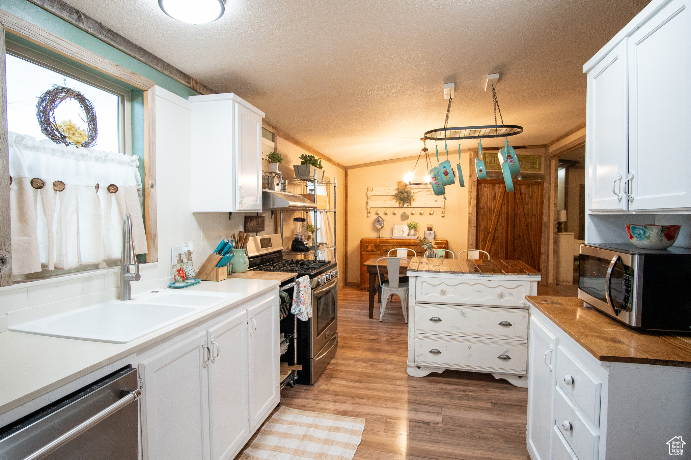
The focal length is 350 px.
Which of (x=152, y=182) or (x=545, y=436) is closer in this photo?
(x=545, y=436)

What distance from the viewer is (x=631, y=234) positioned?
1563 millimetres

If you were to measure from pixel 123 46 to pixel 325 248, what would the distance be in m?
2.84

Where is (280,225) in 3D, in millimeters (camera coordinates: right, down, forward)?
(-716, -52, 3832)

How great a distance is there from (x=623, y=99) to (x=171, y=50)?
2.33 metres

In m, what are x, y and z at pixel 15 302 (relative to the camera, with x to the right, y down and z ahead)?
(-1.33, 0.29, 1.41)

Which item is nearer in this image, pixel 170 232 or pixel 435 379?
pixel 170 232

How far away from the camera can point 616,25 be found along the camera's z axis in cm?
202

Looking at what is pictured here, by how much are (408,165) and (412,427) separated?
5057 mm

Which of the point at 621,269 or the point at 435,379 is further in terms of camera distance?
the point at 435,379

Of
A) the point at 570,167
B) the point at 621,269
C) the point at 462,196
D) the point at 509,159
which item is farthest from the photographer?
the point at 570,167

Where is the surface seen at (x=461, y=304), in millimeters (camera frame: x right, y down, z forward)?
(953, 613, 2873)

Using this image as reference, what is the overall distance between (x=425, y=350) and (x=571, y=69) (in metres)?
2.51

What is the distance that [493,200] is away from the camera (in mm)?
6168

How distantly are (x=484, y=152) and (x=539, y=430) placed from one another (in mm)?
5293

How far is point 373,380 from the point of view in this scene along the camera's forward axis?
2.93m

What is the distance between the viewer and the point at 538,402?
181cm

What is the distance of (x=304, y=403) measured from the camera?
258 cm

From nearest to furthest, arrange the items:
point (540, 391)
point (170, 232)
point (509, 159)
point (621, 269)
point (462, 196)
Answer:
point (621, 269) → point (540, 391) → point (170, 232) → point (509, 159) → point (462, 196)

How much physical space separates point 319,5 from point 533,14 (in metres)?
1.15

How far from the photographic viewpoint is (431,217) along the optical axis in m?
6.49

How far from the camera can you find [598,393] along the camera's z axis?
1.21 metres

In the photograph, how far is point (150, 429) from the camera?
1.29 meters
